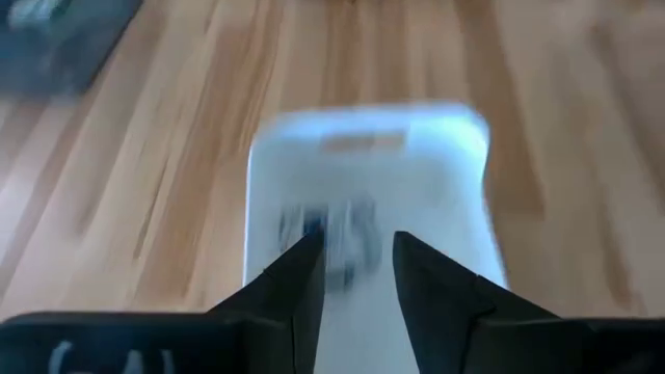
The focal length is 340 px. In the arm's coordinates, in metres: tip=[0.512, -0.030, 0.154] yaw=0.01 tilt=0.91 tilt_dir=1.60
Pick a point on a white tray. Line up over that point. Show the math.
White tray: at (402, 171)
Going straight down, the gripper lands at: (356, 323)
Gap right in the image ≈ 0.038 m
Gap up in the image ≈ 0.108 m
Image right, in the arm's axes = (cos(yaw), sin(yaw)) = (cos(0.01), sin(0.01)) = (1.000, 0.010)
Image up, in the arm's axes = (-sin(yaw), cos(yaw)) = (-0.010, 1.000)
Move = gap right × image right + gap up × image up = 0.038 × (1.000, 0.010) + 0.108 × (-0.010, 1.000) = (0.037, 0.108) m
Goal = tip + move = (0.512, -0.030) + (0.037, 0.108) = (0.549, 0.078) m
Distance to move = √(0.037² + 0.108²) = 0.114 m
Lined up already (within 0.02 m)? 0.114 ≥ 0.02, so no
